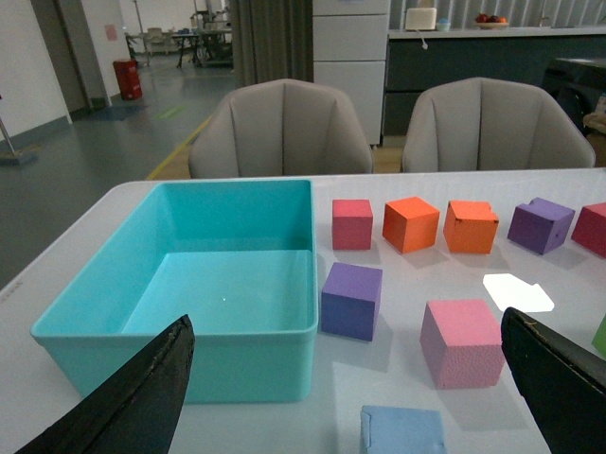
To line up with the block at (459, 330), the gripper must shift right.
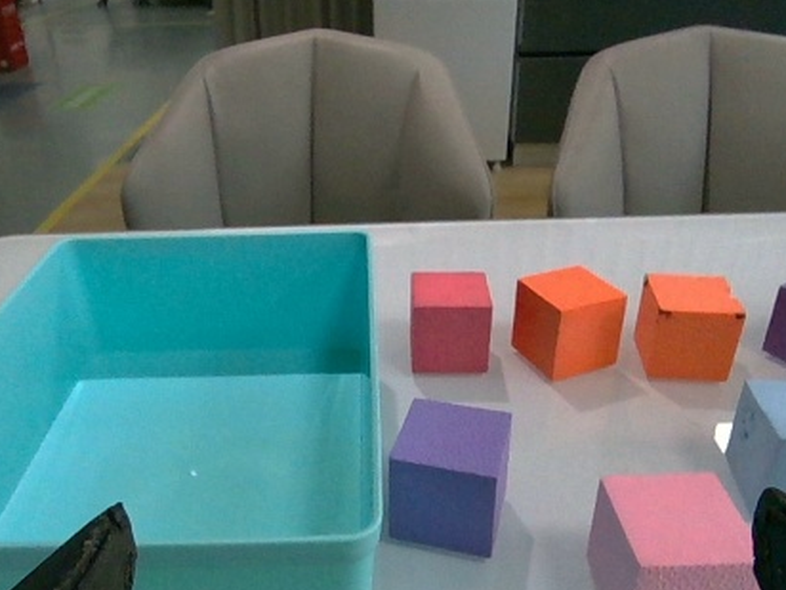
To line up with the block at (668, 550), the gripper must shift right.
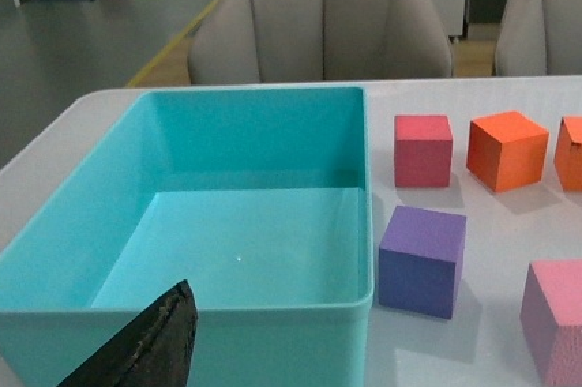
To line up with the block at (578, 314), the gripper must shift right.
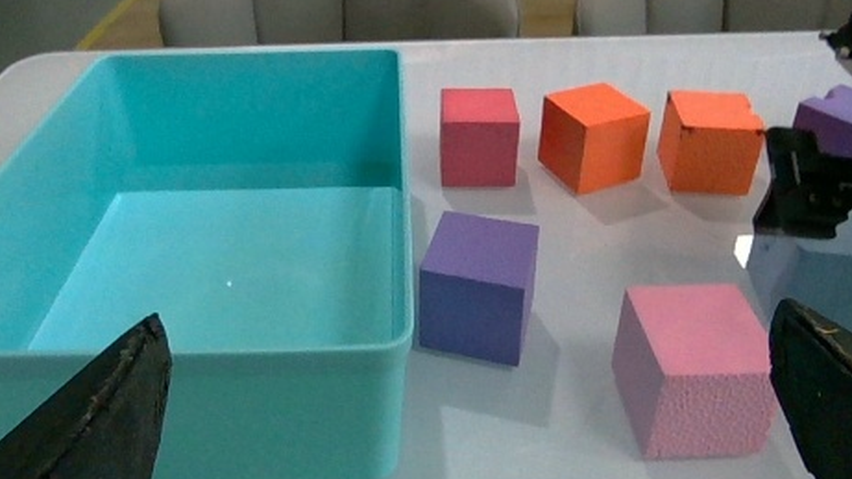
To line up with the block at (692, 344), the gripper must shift right.
